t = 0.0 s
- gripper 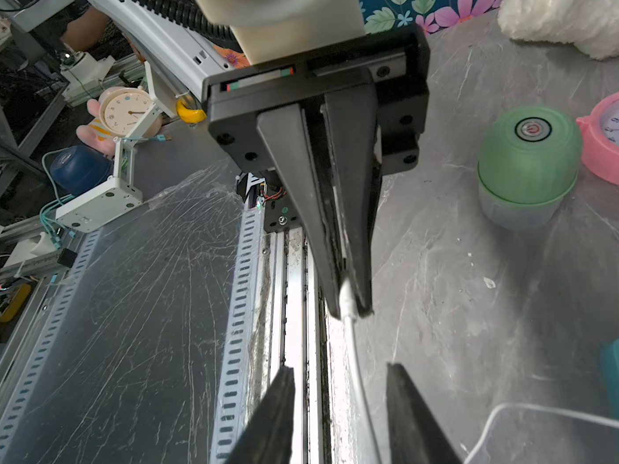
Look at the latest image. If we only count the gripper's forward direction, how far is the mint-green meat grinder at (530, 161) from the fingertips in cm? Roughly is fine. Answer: 19
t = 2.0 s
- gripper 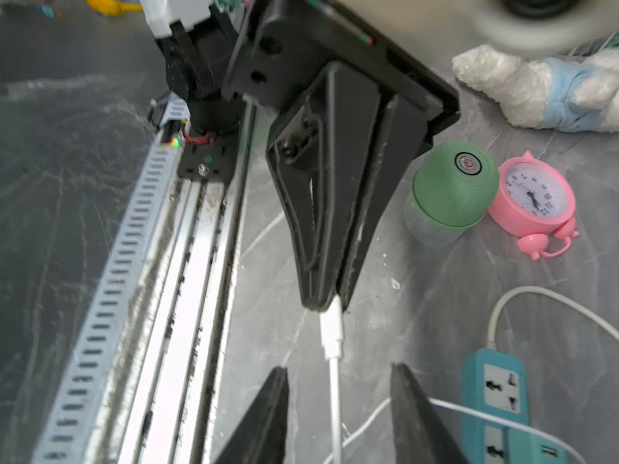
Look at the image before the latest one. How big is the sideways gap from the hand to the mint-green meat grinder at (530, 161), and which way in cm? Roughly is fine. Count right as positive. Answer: +17
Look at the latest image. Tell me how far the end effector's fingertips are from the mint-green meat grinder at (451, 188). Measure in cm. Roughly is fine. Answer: 26
